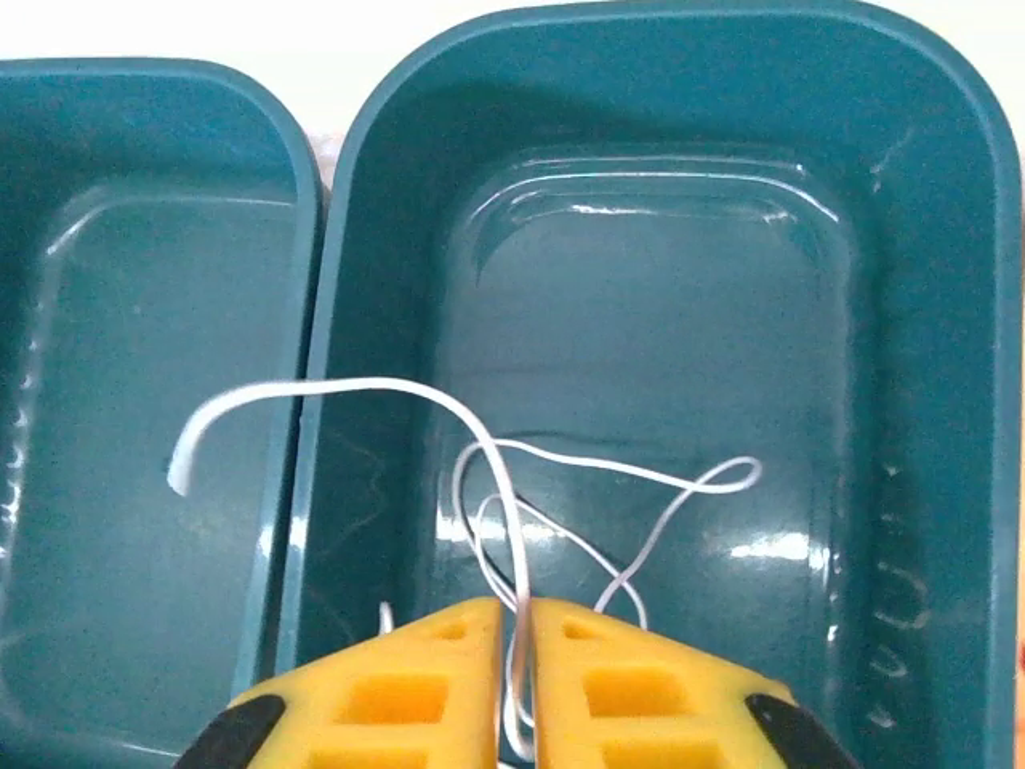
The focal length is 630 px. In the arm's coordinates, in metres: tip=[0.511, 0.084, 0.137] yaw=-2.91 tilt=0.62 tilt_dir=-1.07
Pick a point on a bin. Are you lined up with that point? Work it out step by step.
Bin: at (913, 321)
Spot straight below the gripper: (578, 550)
Error right in the image ≈ 0.093 m
Error up in the image ≈ 0.064 m
Image right, in the arm's axes = (cos(yaw), sin(yaw)) = (cos(-2.91), sin(-2.91)) = (-0.973, -0.230)
Image up, in the arm's axes = (-sin(yaw), cos(yaw)) = (0.230, -0.973)
Move = error right * image right + error up * image up = 0.093 * (-0.973, -0.230) + 0.064 * (0.230, -0.973) = (-0.076, -0.084) m
New position = tip + move = (0.511, 0.084) + (-0.076, -0.084) = (0.435, 0.000) m
Length of the move = sqrt((-0.076)^2 + (-0.084)^2) = 0.113 m
Lined up (within 0.02 m)? 0.113 >= 0.02, so no
